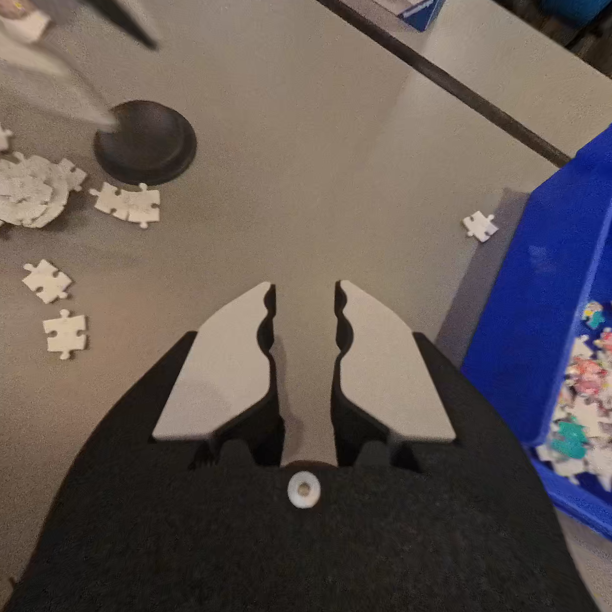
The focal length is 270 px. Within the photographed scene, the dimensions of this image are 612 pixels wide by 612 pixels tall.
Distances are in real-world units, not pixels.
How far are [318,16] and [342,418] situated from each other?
17.56 inches

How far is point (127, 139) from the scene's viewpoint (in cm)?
24.1

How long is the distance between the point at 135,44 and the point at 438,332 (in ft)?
1.394

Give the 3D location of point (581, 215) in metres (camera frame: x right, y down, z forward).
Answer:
(0.198, -0.065, 0.191)

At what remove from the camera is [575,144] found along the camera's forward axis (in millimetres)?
315

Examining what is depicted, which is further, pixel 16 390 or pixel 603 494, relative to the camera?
pixel 603 494

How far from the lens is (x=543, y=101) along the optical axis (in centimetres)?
32.4

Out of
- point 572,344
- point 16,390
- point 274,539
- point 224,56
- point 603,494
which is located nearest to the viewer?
point 274,539

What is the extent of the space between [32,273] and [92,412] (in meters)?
0.124

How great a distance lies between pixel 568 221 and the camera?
202mm

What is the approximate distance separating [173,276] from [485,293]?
292 mm

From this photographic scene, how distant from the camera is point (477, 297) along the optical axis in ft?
0.849

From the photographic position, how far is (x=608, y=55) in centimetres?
136.3

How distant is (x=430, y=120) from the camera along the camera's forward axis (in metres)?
0.301

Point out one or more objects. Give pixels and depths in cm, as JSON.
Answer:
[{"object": "blue box", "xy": [427, 9], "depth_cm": 30.8}, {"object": "grey table", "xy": [299, 141], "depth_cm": 27.7}, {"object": "black round stand", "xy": [145, 142], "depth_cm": 24.2}]

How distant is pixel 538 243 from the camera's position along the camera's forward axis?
0.743 feet

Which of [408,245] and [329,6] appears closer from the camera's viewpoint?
[408,245]

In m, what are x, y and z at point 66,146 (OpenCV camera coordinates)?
(-0.221, -0.148, 0.248)
